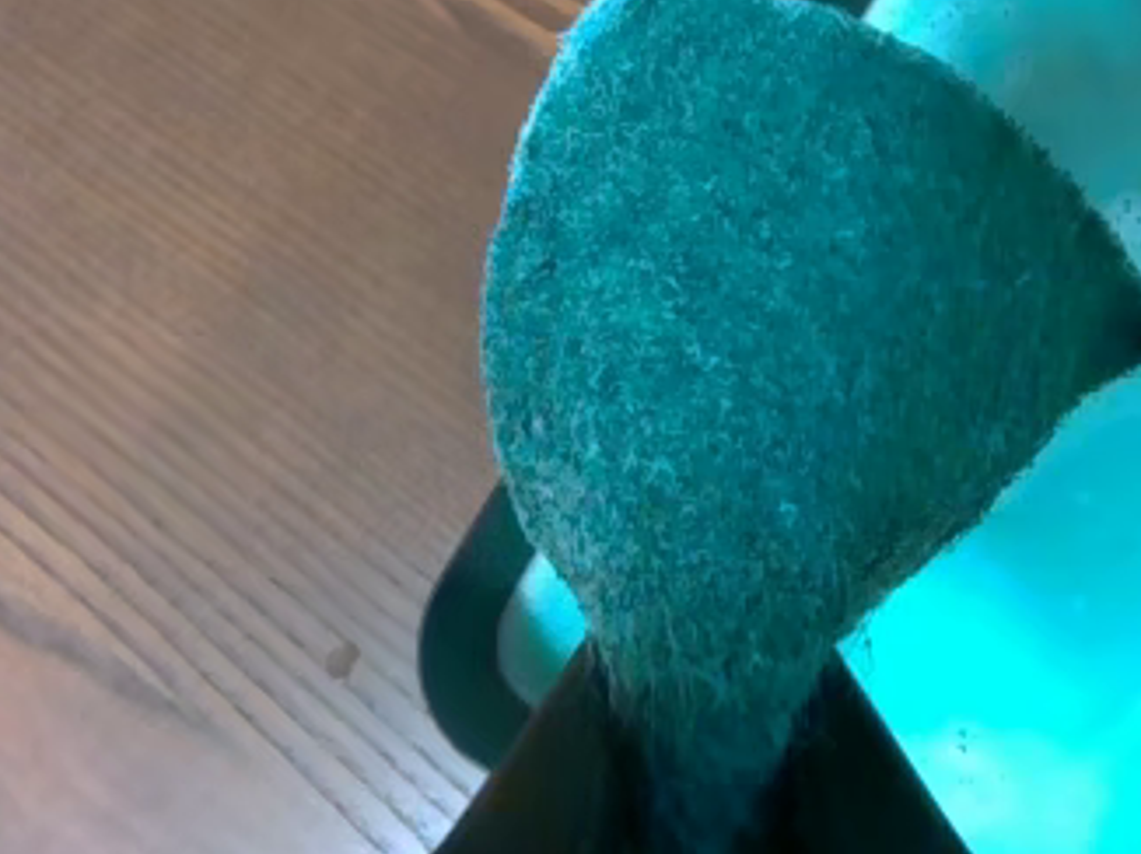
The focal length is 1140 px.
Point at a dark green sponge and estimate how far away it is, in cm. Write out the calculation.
Location: (817, 292)
Edges: (545, 552), (970, 87)
Span in the image = √((970 − 545)² + (552 − 87)²) = 630 px
Physical span ≈ 4.6 cm
Distance from the camera = focal length × physical span / span in the image = 1140 × 4.6 / 630 = 8.3 cm
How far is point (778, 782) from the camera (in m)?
0.07
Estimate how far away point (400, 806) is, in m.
0.26
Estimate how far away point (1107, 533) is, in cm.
25.6
